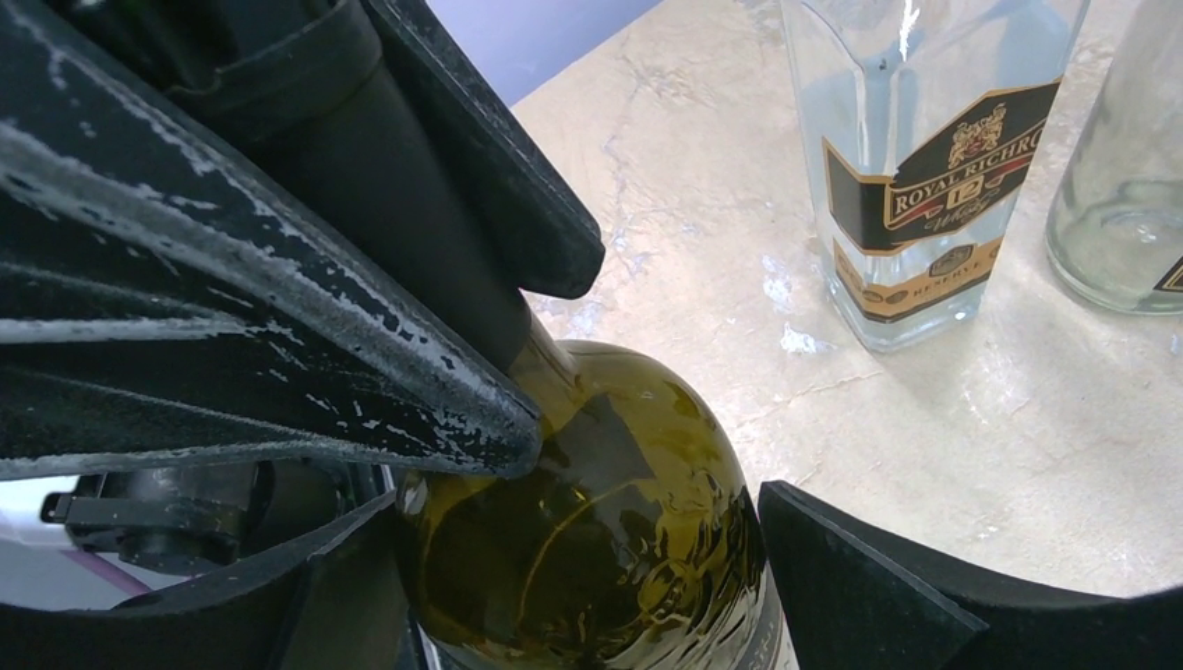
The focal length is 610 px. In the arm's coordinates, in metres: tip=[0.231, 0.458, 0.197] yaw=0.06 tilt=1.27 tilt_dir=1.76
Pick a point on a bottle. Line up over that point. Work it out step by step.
Bottle: pixel (925, 76)
Where the gripper would land: (734, 586)
Offset right in the image ≈ 0.097 m
Offset up in the image ≈ 0.097 m
Image right, in the arm's axes = (cos(yaw), sin(yaw)) = (cos(0.06), sin(0.06)) = (0.998, 0.060)
Image up, in the arm's axes = (-sin(yaw), cos(yaw)) = (-0.060, 0.998)
Move = offset right * image right + offset up * image up = 0.097 * (0.998, 0.060) + 0.097 * (-0.060, 0.998) = (0.091, 0.103) m
Target = tip + move = (0.231, 0.458) + (0.091, 0.103) = (0.322, 0.561) m
Length of the move = sqrt(0.091^2 + 0.103^2) = 0.137 m
Lined up before the move (within 0.02 m)? 0.137 >= 0.02, so no
